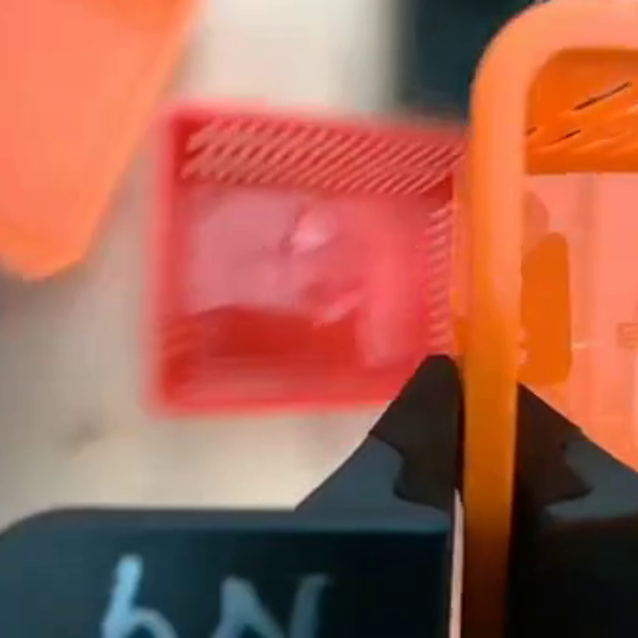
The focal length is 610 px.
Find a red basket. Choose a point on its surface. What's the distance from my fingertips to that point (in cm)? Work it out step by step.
Where the fingertips would meet: at (443, 404), depth ≈ 10.9 cm
Red basket: at (302, 242), depth ≈ 30.5 cm
Forward = object depth − fingertip depth = 30.5 − 10.9 = 19.6 cm
Right of the fingertips ≈ -5.1 cm
Down from the fingertips ≈ -4.7 cm
Straight-line distance = √(forward² + right² + down²) = √(19.6² + (-5.1)² + (-4.7)²) = 20.8 cm
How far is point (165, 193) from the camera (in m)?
0.280
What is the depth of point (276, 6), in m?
0.315
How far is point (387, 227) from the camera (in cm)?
32.4
